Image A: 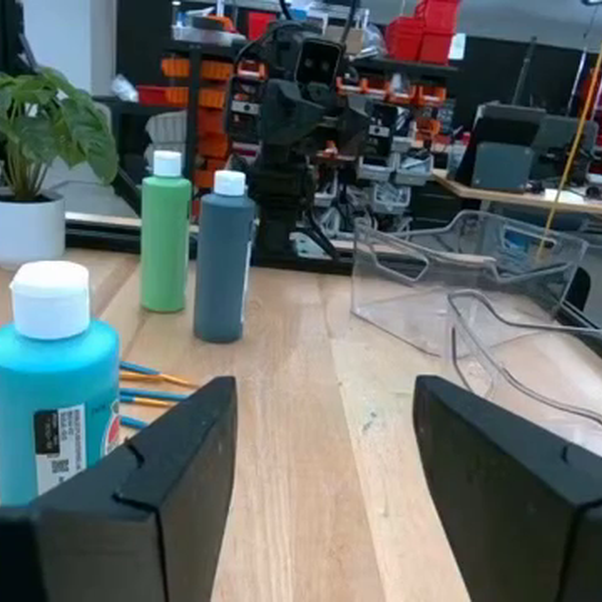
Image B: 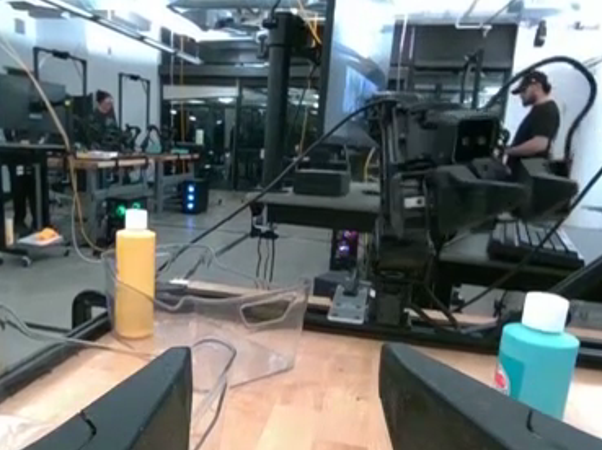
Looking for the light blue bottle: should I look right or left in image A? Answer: left
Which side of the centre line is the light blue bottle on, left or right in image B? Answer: right
